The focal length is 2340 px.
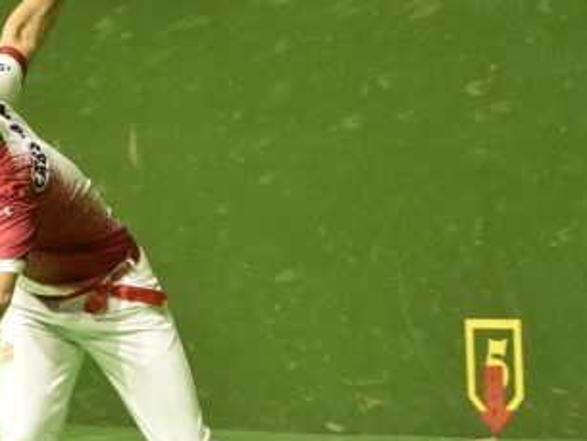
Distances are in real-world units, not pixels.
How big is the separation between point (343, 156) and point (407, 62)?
24.9 inches

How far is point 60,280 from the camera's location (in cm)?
712

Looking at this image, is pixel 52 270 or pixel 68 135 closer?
pixel 52 270

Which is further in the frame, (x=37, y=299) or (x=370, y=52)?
(x=370, y=52)

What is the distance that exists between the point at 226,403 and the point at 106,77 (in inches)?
77.8

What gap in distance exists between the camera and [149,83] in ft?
43.4

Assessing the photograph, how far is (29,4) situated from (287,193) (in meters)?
5.37

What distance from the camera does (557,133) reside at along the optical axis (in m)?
12.2

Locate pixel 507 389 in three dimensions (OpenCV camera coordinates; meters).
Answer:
(1.12, 0.89, 12.40)

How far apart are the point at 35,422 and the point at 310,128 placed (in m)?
6.15

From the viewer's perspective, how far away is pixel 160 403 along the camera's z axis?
7081 mm

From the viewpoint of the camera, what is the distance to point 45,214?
23.0 feet

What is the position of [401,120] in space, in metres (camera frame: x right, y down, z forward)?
(0.58, -0.53, 12.60)

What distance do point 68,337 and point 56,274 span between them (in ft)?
0.68

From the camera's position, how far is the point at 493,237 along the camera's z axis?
12398mm

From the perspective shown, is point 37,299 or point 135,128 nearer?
point 37,299

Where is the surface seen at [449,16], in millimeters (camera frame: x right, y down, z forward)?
(818, -1073, 12425)

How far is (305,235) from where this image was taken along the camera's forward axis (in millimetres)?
12915

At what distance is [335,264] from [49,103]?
1.99m

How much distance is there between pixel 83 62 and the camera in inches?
527

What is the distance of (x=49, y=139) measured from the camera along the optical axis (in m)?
13.6
